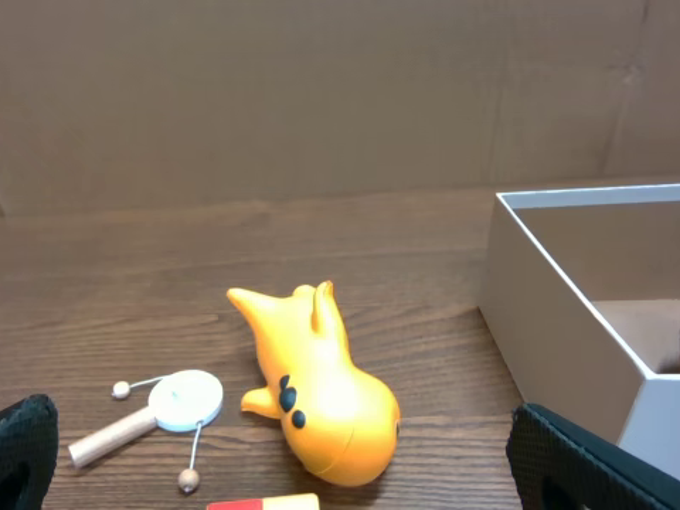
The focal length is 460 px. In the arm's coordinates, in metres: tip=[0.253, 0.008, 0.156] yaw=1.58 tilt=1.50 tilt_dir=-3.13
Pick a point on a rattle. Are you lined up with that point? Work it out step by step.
Rattle: pixel (166, 412)
Spot straight below the gripper: below the image
Offset right in the image ≈ -0.090 m
Offset up in the image ≈ 0.143 m
Image right, in the arm's axes = (cos(yaw), sin(yaw)) = (cos(1.58), sin(1.58)) = (-0.009, 1.000)
Image up, in the arm's axes = (-sin(yaw), cos(yaw)) = (-1.000, -0.009)
Move = offset right · image right + offset up · image up = -0.090 · (-0.009, 1.000) + 0.143 · (-1.000, -0.009) = (-0.142, -0.091) m
Goal = tip + move = (0.253, 0.008) + (-0.142, -0.091) = (0.111, -0.083) m
Length of the move = √((-0.142)² + (-0.091)²) = 0.169 m
Lined up (within 0.02 m)? 0.169 ≥ 0.02, so no
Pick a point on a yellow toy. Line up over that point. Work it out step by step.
Yellow toy: pixel (322, 390)
Spot straight below the gripper: below the image
Offset right in the image ≈ 0.012 m
Offset up in the image ≈ 0.108 m
Image right, in the arm's axes = (cos(yaw), sin(yaw)) = (cos(1.58), sin(1.58)) = (-0.009, 1.000)
Image up, in the arm's axes = (-sin(yaw), cos(yaw)) = (-1.000, -0.009)
Move = offset right · image right + offset up · image up = 0.012 · (-0.009, 1.000) + 0.108 · (-1.000, -0.009) = (-0.108, 0.011) m
Goal = tip + move = (0.253, 0.008) + (-0.108, 0.011) = (0.145, 0.019) m
Length of the move = √((-0.108)² + 0.011²) = 0.109 m
Lined up before moving (within 0.02 m)? 0.109 ≥ 0.02, so no
